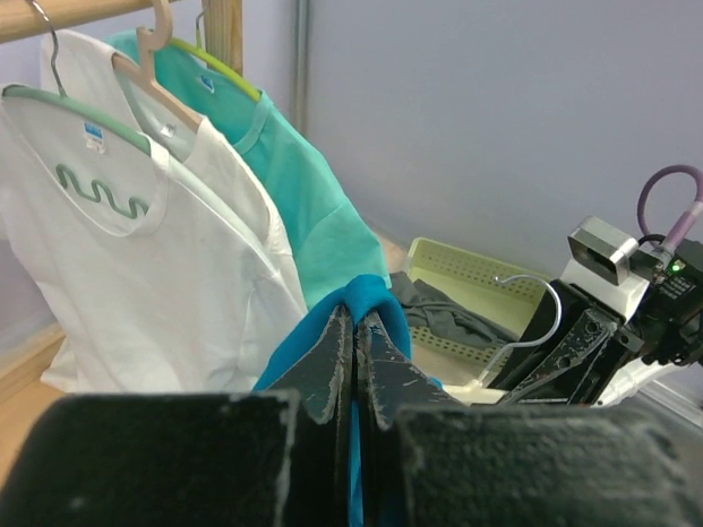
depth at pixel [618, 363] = 33.4 centimeters
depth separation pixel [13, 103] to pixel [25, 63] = 18.3 centimeters
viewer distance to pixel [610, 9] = 59.0 centimeters
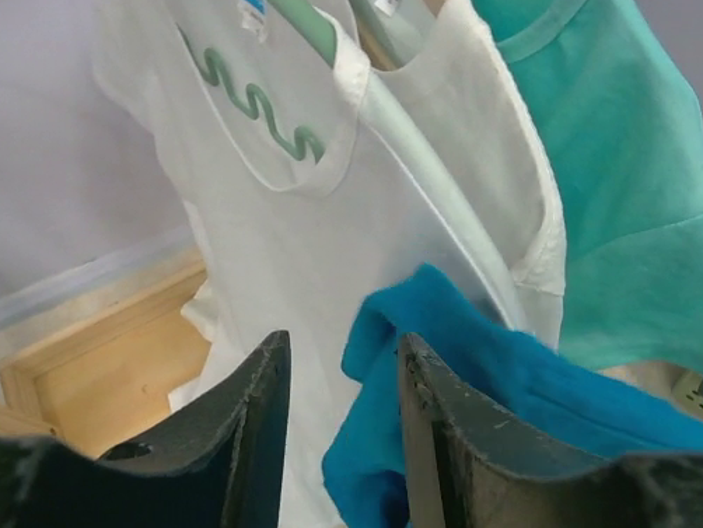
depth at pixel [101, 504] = 4.3 centimeters
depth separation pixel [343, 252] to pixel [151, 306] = 36.7 centimeters
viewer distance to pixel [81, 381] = 66.0 centimeters
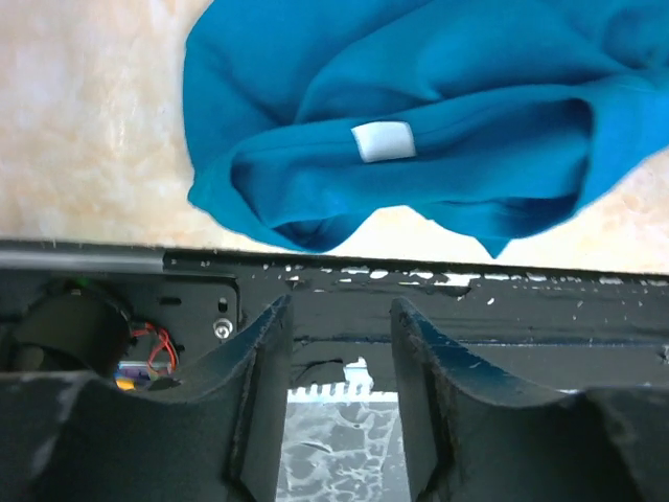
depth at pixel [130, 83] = 21.9 centimeters
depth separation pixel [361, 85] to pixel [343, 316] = 11.2 centimeters
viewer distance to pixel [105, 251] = 26.1 centimeters
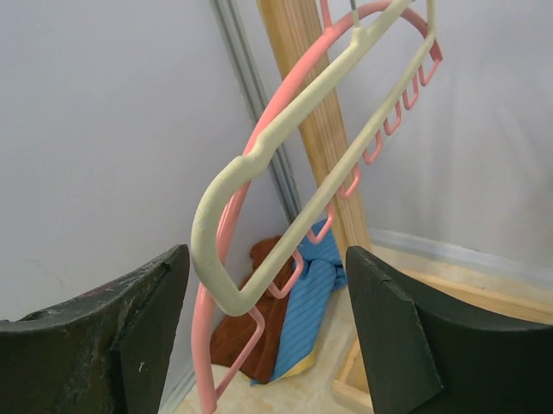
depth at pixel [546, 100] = 42.5 centimeters
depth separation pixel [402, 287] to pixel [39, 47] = 28.0 centimeters
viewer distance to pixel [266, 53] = 60.4 centimeters
